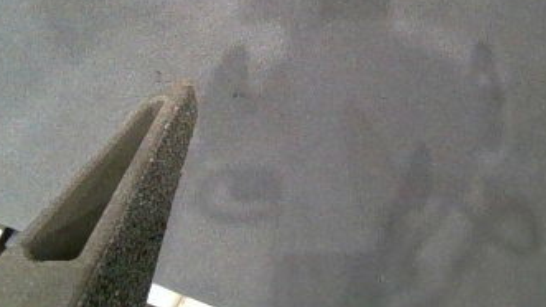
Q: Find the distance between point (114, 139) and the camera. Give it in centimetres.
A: 10.5 cm
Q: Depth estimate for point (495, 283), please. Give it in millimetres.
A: 256 mm
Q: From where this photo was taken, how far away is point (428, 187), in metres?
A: 0.241 m
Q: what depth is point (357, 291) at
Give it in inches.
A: 10.4 in
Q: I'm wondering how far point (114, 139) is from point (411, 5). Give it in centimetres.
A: 14.8 cm
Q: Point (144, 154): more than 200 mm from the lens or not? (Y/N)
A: N
